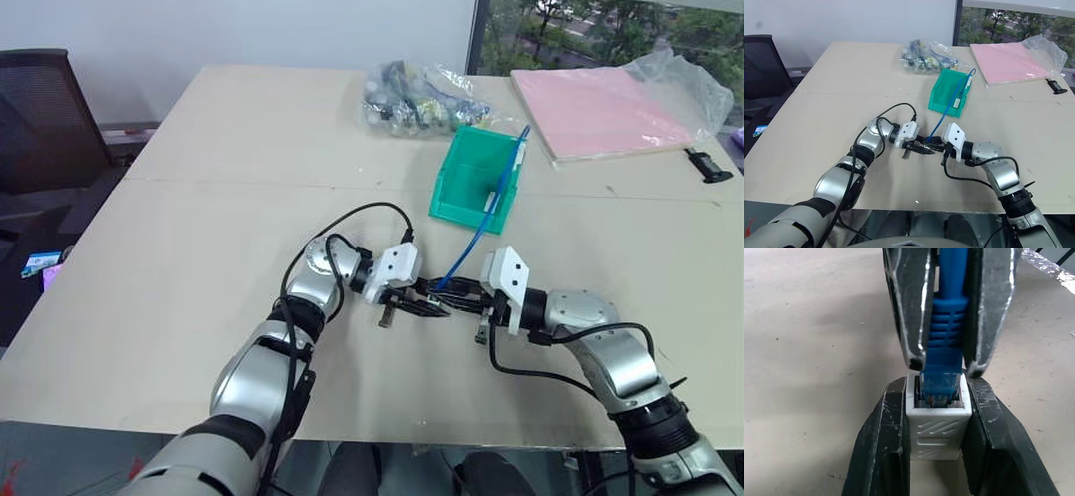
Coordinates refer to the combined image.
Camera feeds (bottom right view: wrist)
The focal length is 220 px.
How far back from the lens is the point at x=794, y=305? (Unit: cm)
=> 17.0 centimeters
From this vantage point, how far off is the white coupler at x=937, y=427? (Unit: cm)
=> 7.4 centimeters
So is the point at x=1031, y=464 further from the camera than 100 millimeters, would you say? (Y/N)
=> N
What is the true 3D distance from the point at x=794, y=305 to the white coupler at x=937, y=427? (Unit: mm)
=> 157 millimeters
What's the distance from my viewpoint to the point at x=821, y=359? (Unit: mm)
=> 130 millimeters
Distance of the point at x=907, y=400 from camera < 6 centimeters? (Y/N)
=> N
